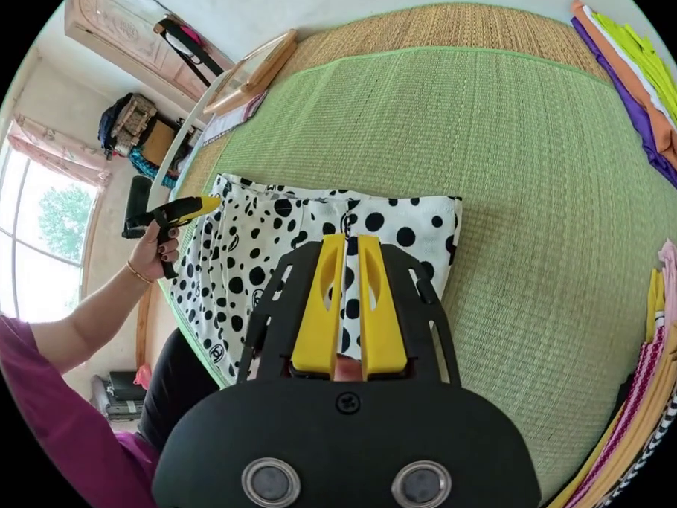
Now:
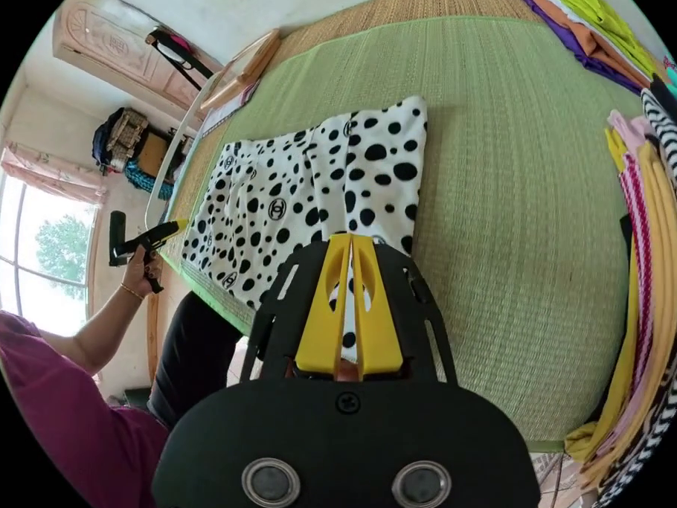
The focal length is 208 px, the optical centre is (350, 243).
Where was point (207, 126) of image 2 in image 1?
[207, 135]
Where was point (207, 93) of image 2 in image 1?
[212, 95]
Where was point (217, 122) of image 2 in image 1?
[218, 133]
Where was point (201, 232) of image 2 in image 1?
[189, 276]
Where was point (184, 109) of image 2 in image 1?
[195, 101]
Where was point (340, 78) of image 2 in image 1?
[359, 117]
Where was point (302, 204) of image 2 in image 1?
hidden
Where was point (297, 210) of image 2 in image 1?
hidden
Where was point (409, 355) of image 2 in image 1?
on the gripper
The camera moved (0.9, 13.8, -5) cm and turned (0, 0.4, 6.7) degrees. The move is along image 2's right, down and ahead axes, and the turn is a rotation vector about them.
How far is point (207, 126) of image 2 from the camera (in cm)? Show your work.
Match in image 1: (207, 135)
Lens distortion: too large to triangulate
Depth by eye ≈ 66.7 cm
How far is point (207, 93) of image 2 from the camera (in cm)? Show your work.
Match in image 1: (212, 95)
Lens distortion: too large to triangulate
Depth by eye ≈ 69.1 cm
